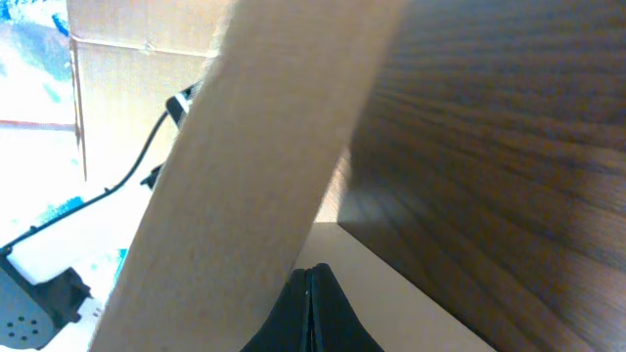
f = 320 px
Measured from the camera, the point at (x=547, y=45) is 103 mm away.
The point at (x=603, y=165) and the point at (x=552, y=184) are 15 mm apart.
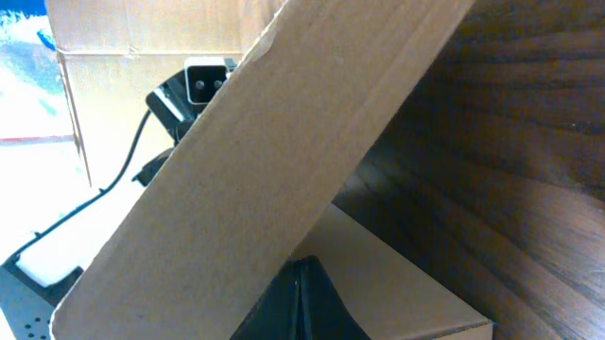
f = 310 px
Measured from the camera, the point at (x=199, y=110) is 330 mm away.
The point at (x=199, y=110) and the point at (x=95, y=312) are 271 mm apart.
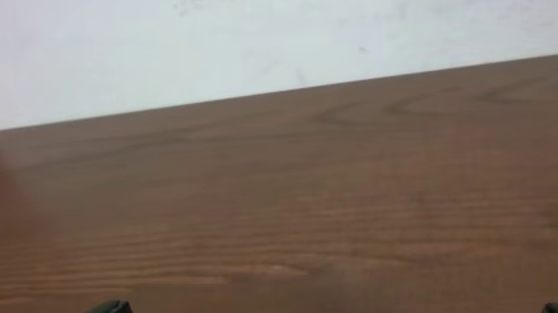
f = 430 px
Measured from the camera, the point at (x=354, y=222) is 348 mm away.
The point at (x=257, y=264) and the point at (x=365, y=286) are 88 mm apart.
